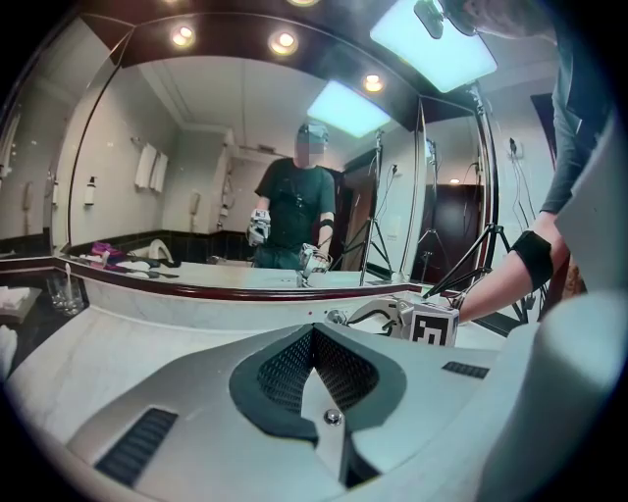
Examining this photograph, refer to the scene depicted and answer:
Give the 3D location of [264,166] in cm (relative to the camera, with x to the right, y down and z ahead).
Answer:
(-73.1, -128.8, 205.8)

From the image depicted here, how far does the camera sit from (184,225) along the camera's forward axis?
1304mm

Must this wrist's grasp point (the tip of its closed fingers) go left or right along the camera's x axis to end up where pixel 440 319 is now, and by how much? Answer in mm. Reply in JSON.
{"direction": "right", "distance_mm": 169}

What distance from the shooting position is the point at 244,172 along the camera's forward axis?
1949mm

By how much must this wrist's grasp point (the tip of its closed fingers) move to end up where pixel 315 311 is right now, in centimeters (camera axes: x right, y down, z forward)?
(0.3, 13.7, 31.9)

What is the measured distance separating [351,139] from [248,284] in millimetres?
1746

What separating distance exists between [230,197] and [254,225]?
168.0cm

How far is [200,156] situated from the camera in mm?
1233

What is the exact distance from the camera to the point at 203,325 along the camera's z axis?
31.6 cm

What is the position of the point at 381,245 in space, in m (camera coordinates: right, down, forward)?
(0.451, -0.023, 0.906)

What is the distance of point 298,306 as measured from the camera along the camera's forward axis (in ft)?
1.328

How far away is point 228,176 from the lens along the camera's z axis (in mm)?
1816

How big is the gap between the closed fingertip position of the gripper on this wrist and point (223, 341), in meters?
0.351

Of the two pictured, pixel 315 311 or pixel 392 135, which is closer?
pixel 315 311

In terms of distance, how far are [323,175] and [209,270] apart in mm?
945

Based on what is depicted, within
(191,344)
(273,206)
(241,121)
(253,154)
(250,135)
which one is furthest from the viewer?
(253,154)

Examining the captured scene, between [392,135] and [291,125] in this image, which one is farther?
[291,125]

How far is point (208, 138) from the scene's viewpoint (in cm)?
122.3

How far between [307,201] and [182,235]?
57.19 inches

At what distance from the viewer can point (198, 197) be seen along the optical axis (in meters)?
1.320

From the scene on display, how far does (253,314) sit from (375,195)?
34.42 inches

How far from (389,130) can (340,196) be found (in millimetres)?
1040

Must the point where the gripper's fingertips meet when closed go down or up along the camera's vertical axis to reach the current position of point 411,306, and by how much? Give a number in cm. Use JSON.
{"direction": "down", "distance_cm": 3.9}

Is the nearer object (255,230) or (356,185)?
(255,230)

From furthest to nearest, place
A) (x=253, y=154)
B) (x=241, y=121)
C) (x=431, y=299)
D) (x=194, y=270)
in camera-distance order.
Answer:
1. (x=253, y=154)
2. (x=241, y=121)
3. (x=194, y=270)
4. (x=431, y=299)

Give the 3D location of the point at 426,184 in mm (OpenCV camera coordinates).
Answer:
(746, -420, 776)

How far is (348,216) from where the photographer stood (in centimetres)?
200.7
